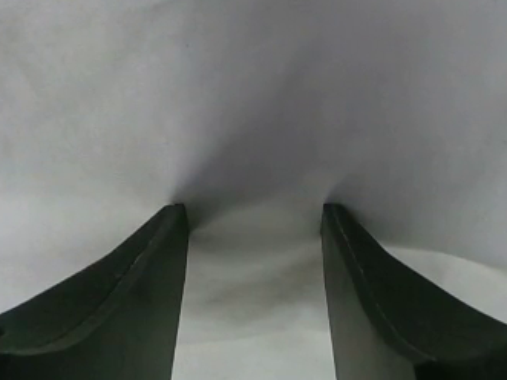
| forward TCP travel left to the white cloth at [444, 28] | 1.3 centimetres |
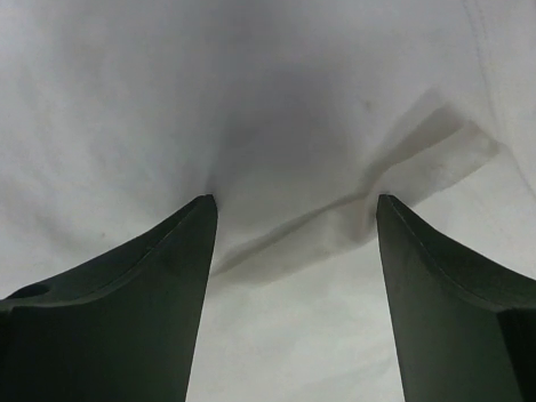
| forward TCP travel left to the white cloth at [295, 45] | 2.6 centimetres |
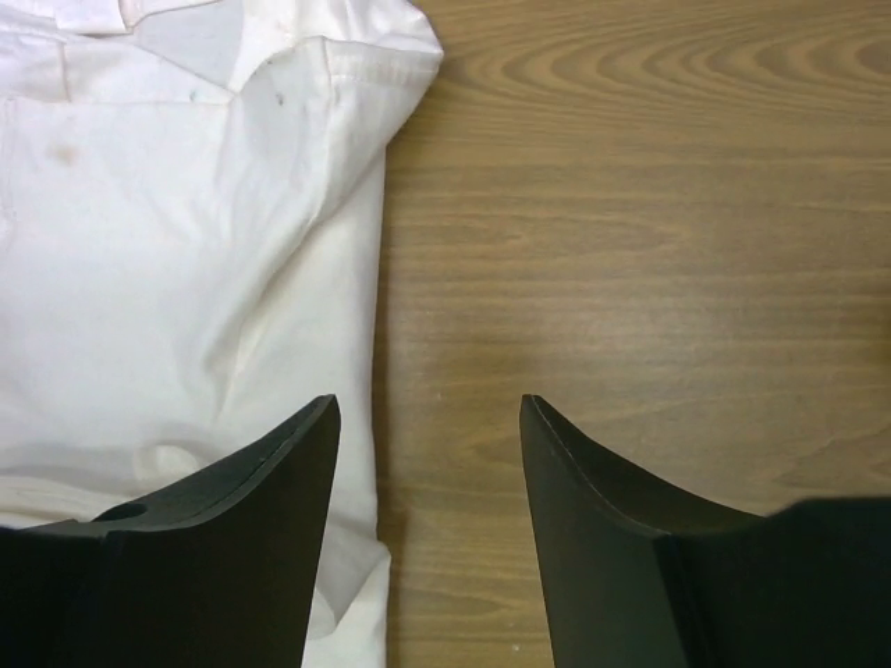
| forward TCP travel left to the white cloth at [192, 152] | 14.8 centimetres |
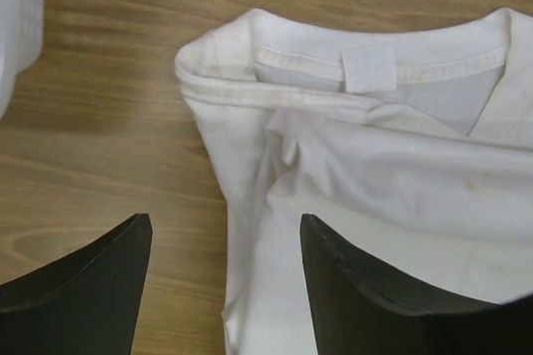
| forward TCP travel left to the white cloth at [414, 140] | 6.1 centimetres |
